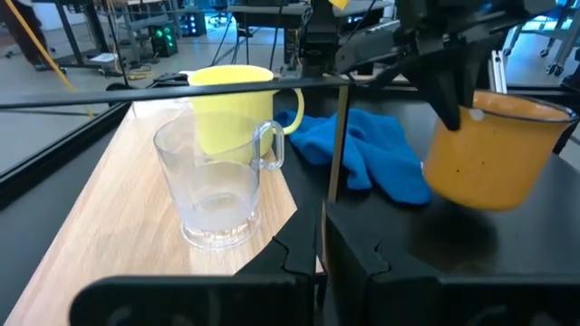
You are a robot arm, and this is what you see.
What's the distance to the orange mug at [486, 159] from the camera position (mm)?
Its depth is about 261mm.
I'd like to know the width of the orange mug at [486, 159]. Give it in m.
Around 0.084m across.
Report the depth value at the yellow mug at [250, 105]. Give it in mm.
It's about 294mm away.
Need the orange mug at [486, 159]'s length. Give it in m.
around 0.129m
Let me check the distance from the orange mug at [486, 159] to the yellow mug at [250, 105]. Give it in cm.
approx 22.5cm
